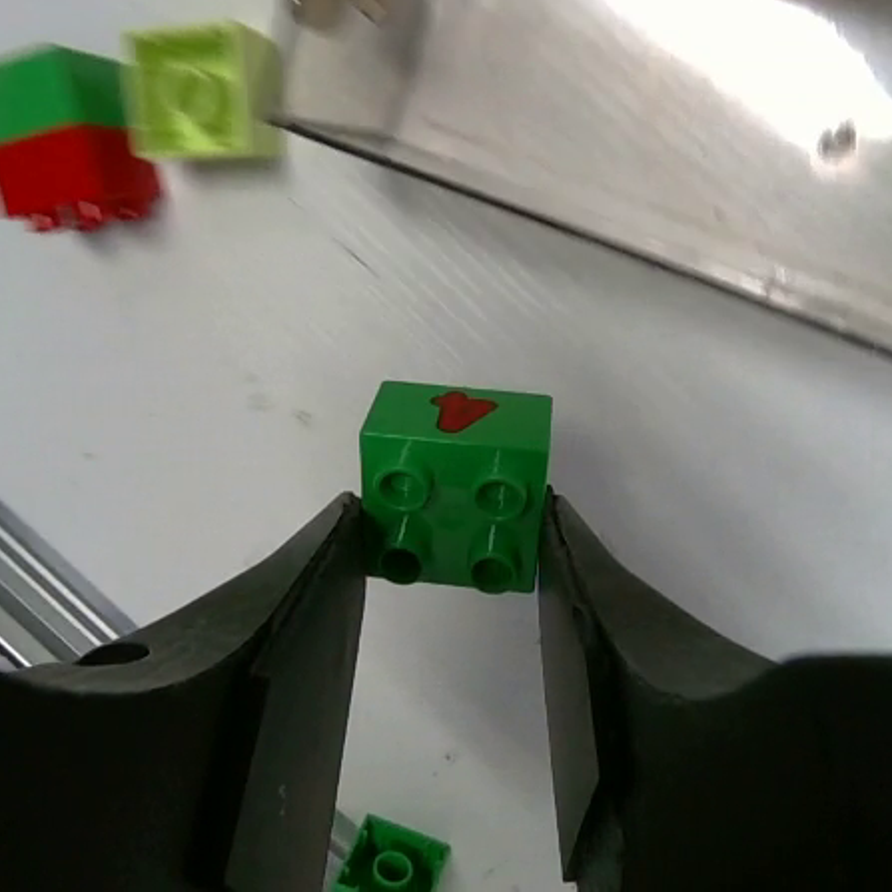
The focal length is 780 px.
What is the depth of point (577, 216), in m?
0.21
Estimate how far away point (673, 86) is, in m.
0.20
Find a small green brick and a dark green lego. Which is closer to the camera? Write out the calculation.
Small green brick: at (32, 92), depth ≈ 20.1 cm
Dark green lego: at (392, 857), depth ≈ 26.2 cm
Depths: 20.1 < 26.2
Closer: small green brick
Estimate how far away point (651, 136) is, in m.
0.20
